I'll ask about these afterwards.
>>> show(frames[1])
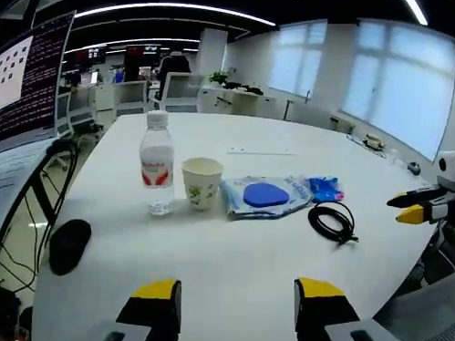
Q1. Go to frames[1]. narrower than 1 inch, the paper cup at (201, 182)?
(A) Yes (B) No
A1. B

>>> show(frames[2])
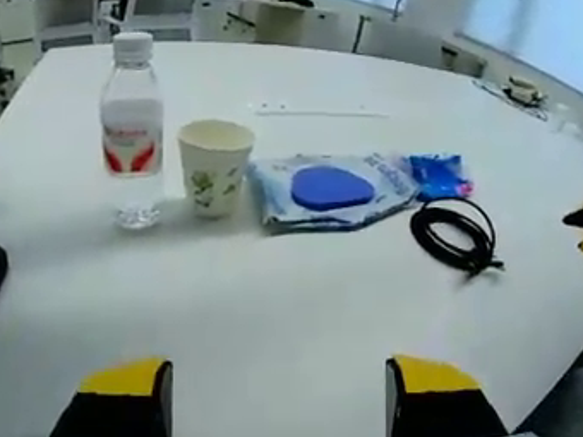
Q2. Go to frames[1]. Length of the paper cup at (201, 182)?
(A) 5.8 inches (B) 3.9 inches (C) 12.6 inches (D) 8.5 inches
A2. B

